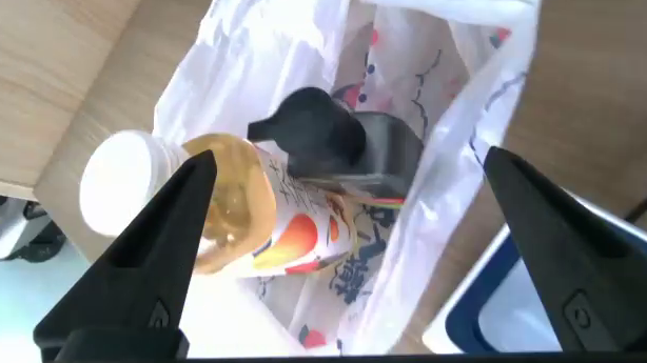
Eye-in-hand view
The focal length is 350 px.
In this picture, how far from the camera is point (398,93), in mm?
It's about 261 mm away.
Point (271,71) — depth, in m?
Depth: 0.287 m.
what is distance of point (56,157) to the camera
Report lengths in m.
Somewhere near 0.450 m.
